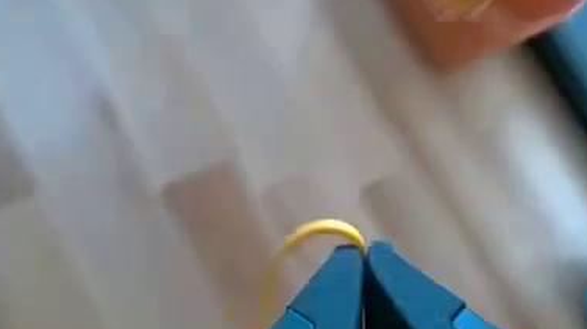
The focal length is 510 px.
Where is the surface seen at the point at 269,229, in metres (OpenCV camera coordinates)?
(-0.011, 0.032, 0.244)

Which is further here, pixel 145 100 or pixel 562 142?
pixel 562 142

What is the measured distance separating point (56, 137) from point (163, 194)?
0.05m

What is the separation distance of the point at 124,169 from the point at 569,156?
0.932 ft

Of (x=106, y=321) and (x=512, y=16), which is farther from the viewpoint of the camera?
(x=512, y=16)

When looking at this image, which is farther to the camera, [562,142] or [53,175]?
[562,142]

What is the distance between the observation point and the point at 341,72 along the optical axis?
0.960 feet

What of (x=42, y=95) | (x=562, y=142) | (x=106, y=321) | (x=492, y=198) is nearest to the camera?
(x=106, y=321)

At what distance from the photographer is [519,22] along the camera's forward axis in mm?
344

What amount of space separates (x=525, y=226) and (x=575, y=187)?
5.9 centimetres

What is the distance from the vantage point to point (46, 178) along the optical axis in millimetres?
217

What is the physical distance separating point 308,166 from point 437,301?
19.1cm

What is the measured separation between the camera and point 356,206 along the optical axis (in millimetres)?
265

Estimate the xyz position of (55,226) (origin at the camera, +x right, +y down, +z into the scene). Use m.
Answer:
(-0.097, 0.026, 0.212)

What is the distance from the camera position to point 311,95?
27.9 centimetres

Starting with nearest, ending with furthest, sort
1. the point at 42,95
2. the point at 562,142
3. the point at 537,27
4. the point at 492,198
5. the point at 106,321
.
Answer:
the point at 106,321, the point at 42,95, the point at 537,27, the point at 492,198, the point at 562,142

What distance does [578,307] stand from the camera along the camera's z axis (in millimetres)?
292

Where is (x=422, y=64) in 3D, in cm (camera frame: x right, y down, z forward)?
(8.2, -6.3, 31.7)

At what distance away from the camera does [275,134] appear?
263 mm

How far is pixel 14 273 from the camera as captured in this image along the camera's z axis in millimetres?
201

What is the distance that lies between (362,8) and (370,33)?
1.8 centimetres

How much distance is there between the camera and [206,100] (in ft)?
0.84

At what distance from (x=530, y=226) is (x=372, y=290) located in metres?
0.26
